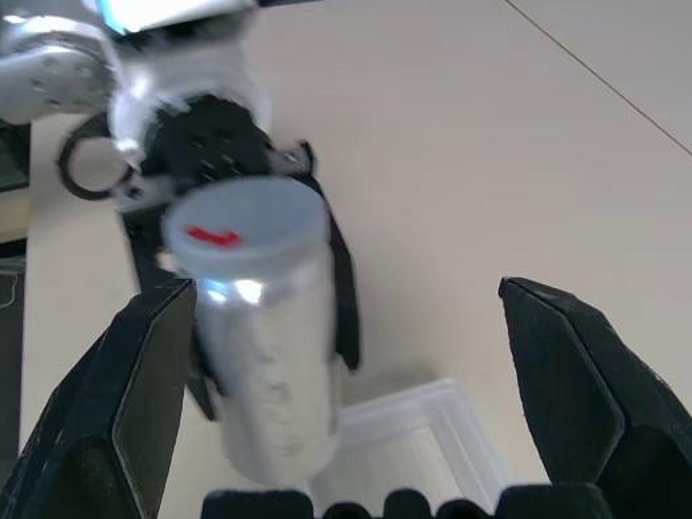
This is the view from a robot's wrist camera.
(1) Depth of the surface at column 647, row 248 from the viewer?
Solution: Roughly 0.446 m.
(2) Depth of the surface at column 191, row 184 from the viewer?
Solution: Roughly 0.188 m.
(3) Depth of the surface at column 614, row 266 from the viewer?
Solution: Roughly 0.430 m.
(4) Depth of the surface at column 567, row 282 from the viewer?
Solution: Roughly 0.416 m.
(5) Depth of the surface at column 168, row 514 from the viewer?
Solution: Roughly 0.276 m.
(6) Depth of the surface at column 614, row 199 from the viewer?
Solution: Roughly 0.486 m.
